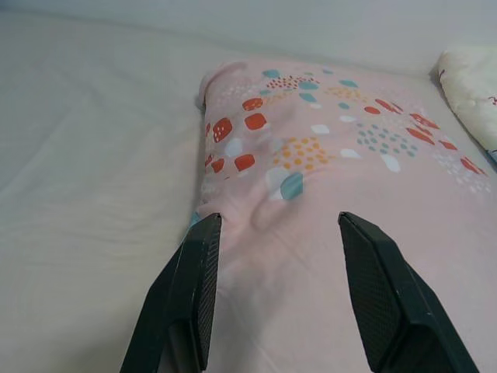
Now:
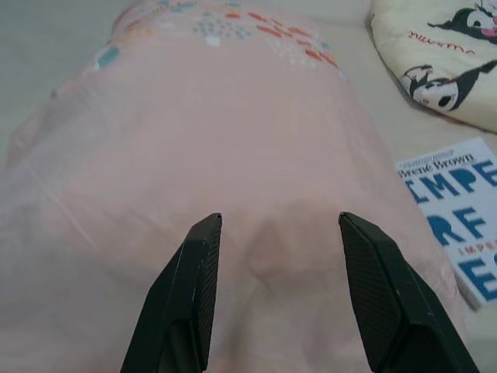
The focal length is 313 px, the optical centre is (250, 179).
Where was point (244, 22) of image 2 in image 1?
[391, 124]
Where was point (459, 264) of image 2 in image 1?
out of view
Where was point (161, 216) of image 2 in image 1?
out of view
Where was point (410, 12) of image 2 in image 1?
[485, 73]
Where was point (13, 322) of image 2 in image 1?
out of view
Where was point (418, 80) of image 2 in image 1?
out of view
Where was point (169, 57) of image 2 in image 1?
[360, 191]
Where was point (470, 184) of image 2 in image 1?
out of view
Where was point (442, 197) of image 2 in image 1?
out of view
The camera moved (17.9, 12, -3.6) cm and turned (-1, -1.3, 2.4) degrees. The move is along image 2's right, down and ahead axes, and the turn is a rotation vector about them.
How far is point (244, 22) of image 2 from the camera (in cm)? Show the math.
Match in image 1: (391, 124)
Lens distortion: small
Without the rotation = (391, 124) rotated by (1, 1.3, -2.4) degrees = (398, 112)
Disparity in x = 398 − 244 = 154 px
Pixels from centre = 398 − 250 = 148 px
Depth = (focal length × move right − pixels from centre × move ahead) / disparity = (313 × 17.9 − 148 × (-3.6)) / 154 = (5602.7 − (-532.8)) / 154 = 6135.5 / 154 = 39.8 cm
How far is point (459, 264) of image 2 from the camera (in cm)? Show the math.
Match in image 1: out of view, so can't triangulate
Depth by eye ≈ 31.7 cm
